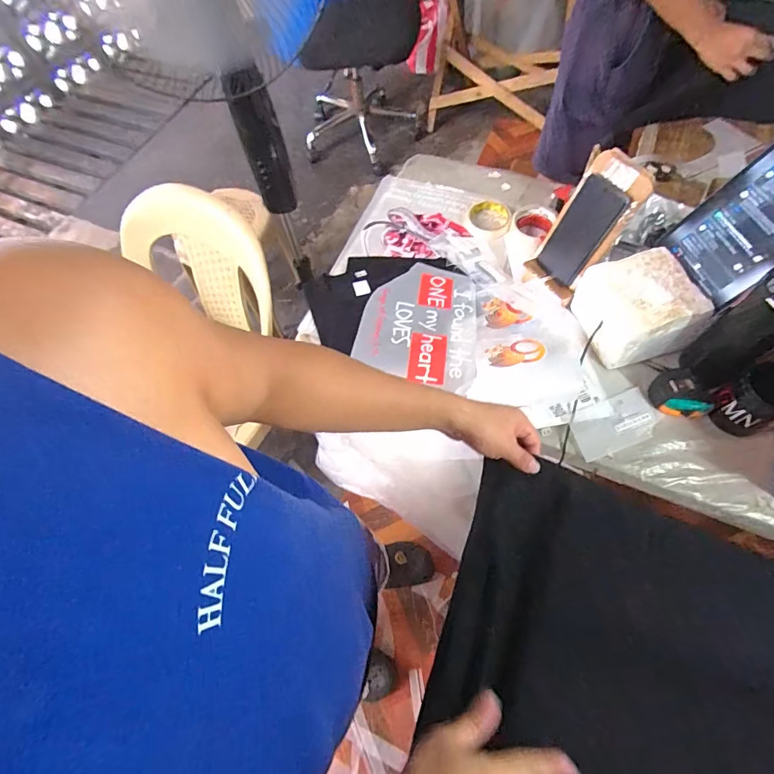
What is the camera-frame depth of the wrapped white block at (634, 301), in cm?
72.5
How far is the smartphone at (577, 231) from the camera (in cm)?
72.1
